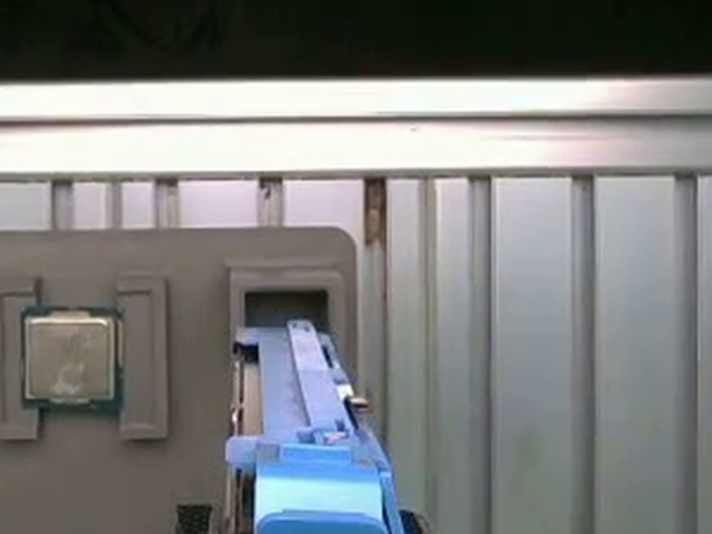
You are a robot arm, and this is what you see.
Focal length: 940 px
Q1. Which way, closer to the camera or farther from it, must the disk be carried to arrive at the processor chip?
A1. Farther

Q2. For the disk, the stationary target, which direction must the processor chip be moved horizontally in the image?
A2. Right

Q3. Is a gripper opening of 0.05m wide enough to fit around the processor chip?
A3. Yes

